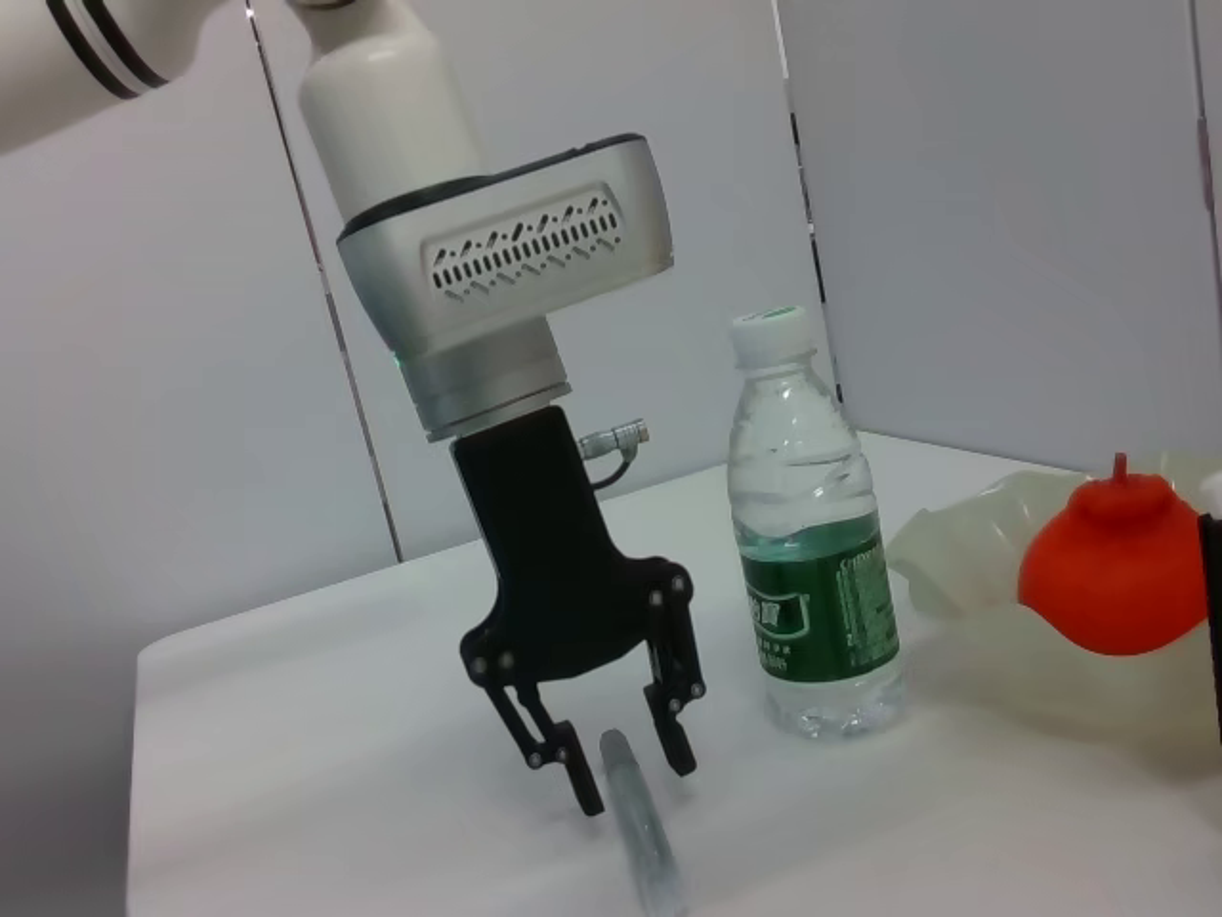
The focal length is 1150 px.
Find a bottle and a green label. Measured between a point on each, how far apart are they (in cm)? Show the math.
Bottle: at (804, 505), depth ≈ 46.6 cm
Green label: at (821, 612), depth ≈ 47.2 cm
Offset in the image plane ≈ 4.5 cm
Depth offset = 47.2 - 46.6 = 0.6 cm
Total distance = √(offset in the image plane² + depth offset²) = √(4.5² + 0.6²) = 4.5 cm
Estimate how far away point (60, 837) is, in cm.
84.8
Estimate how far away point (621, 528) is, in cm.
87.0
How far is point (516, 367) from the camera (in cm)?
39.6
